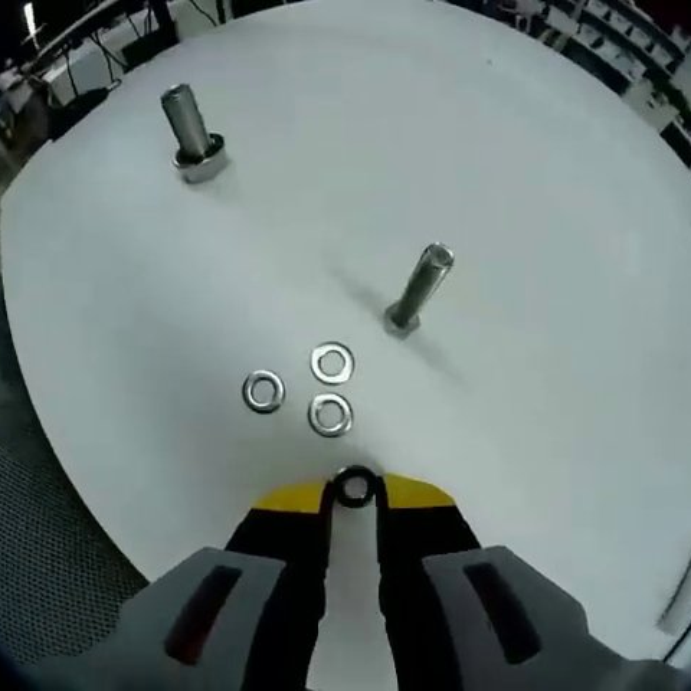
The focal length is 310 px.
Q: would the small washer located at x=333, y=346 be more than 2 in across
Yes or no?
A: no
